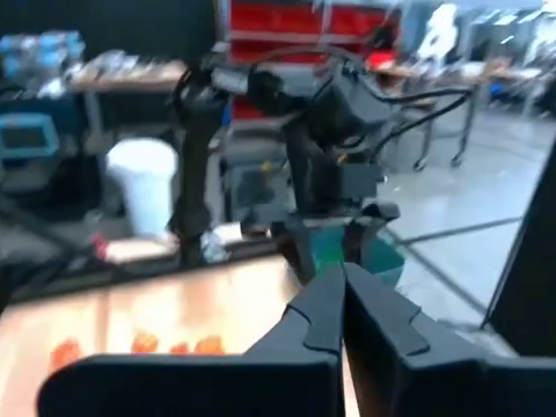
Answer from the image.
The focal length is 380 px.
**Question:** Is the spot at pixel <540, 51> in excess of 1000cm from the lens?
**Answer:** no

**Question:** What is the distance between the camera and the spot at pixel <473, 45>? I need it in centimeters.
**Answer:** 400.1cm

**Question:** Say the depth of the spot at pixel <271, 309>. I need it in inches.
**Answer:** 29.6in

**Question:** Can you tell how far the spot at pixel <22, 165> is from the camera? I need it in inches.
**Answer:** 102.0in

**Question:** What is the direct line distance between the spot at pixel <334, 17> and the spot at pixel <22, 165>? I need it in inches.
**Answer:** 136.7in

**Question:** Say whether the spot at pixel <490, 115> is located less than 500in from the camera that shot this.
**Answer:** yes

